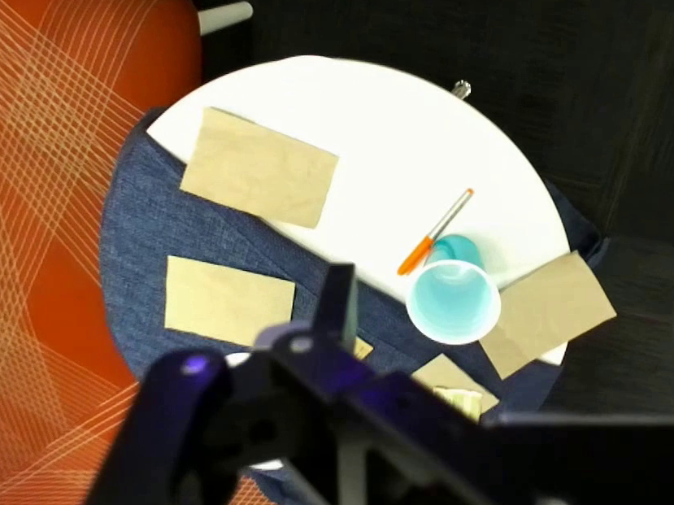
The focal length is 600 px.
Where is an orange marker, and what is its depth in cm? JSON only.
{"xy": [425, 243], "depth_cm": 72.2}
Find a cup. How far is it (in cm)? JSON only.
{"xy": [454, 292], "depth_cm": 72.3}
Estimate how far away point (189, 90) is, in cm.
107.8
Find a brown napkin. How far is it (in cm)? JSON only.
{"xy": [258, 172], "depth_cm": 69.9}
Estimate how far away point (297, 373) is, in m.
0.107
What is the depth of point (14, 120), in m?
1.005
